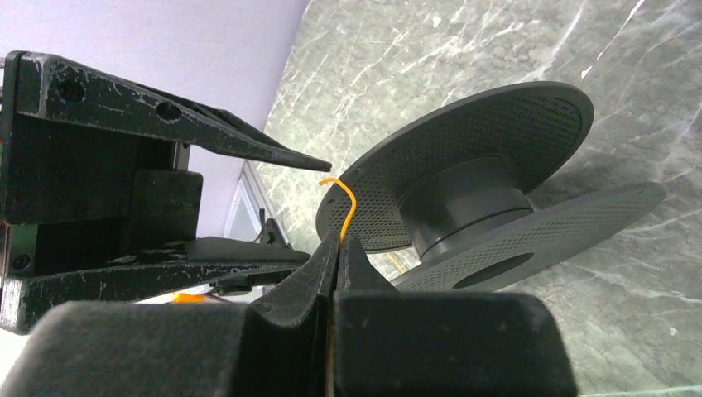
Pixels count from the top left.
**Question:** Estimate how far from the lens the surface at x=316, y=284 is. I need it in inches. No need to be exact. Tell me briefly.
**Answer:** The distance between the lens and the surface at x=316, y=284 is 3 inches.

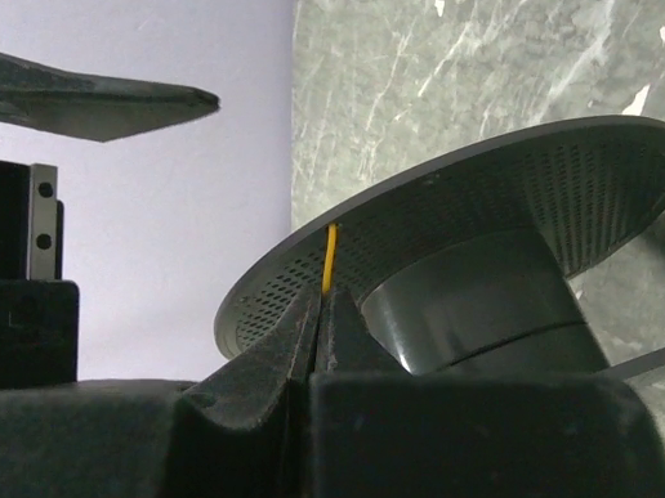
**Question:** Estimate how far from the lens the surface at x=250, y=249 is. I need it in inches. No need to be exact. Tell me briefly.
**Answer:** The distance between the lens and the surface at x=250, y=249 is 34 inches.

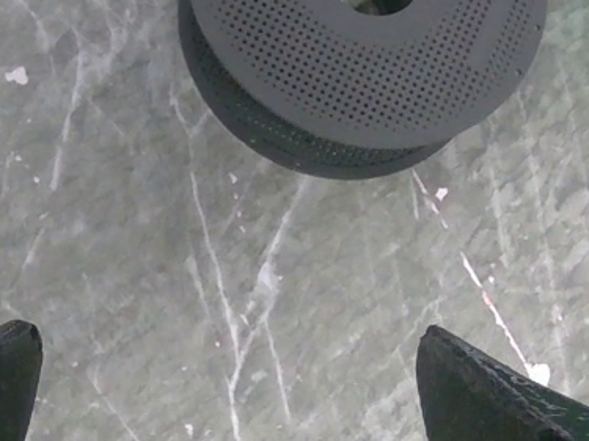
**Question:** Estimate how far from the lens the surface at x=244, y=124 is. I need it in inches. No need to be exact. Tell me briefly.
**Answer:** The distance between the lens and the surface at x=244, y=124 is 16 inches.

